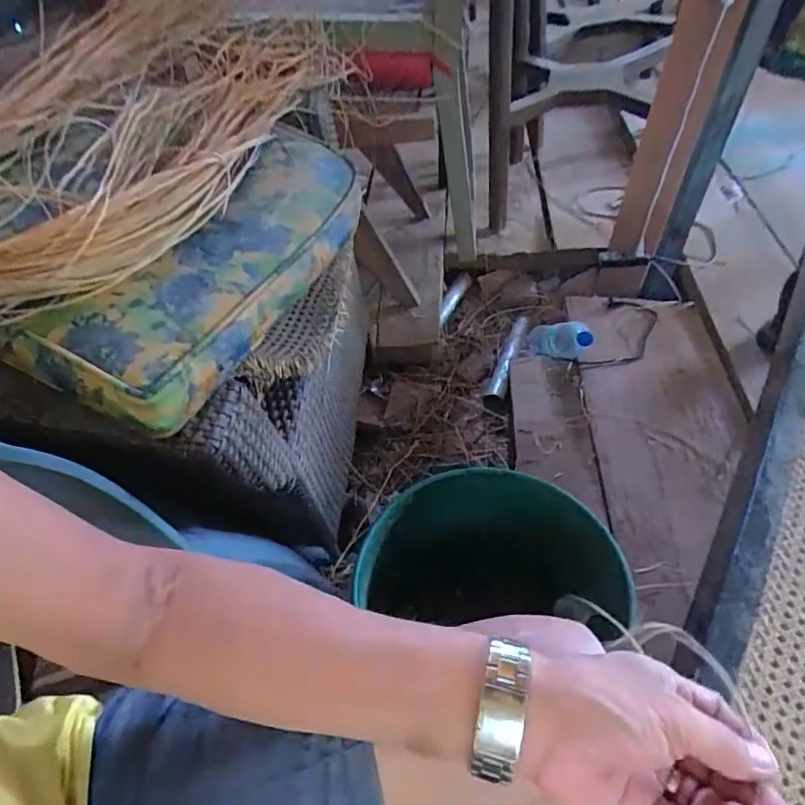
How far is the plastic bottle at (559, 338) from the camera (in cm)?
127.0
